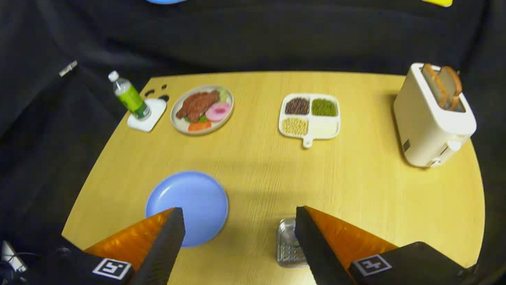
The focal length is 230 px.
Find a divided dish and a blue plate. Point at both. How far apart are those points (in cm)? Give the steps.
Divided dish: pixel (310, 117), depth ≈ 56.6 cm
Blue plate: pixel (194, 199), depth ≈ 48.1 cm
Gap across the image ≈ 35.7 cm
Depth gap = 56.6 − 48.1 = 8.5 cm
Total distance = √(gap across the image² + depth gap²) = √(35.7² + 8.5²) = 36.7 cm
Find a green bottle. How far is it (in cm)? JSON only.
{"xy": [129, 95], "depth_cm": 64.1}
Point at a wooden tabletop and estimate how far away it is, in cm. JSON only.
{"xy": [263, 179], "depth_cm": 49.2}
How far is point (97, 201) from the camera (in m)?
0.527
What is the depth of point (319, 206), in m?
0.420
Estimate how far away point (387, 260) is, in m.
0.062
